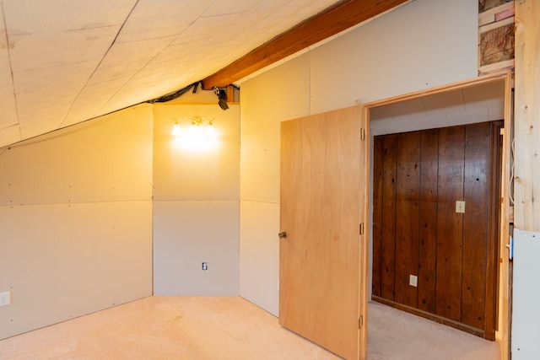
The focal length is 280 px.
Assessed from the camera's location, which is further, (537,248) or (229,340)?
(229,340)

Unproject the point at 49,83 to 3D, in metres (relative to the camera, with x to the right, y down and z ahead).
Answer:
(-0.95, -0.42, 1.22)

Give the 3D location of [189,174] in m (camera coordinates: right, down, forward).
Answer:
(-0.97, -0.06, 3.41)

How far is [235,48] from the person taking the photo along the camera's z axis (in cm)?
227

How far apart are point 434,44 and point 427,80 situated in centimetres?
22

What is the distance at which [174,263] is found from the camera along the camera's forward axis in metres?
3.40

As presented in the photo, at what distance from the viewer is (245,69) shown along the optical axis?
2.85 metres

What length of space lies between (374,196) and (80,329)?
10.9 ft

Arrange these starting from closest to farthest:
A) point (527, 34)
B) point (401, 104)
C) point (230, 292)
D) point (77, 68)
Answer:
point (77, 68) < point (527, 34) < point (401, 104) < point (230, 292)

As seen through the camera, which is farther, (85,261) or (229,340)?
(85,261)

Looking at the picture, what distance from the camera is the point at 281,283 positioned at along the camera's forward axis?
8.84ft

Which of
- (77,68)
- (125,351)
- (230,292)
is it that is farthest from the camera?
(230,292)

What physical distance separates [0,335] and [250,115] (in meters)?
3.04

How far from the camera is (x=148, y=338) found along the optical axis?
8.14 feet

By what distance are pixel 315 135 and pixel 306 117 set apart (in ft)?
0.61

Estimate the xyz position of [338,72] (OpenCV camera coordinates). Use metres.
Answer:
(0.56, -0.88, 2.32)

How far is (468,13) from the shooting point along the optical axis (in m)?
1.64

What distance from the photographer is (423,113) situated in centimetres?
278

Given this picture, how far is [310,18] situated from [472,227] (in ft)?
7.78

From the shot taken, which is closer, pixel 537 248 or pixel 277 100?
pixel 537 248

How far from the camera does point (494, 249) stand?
8.34 feet

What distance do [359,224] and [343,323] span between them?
0.78m

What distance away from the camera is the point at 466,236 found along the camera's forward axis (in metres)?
2.70
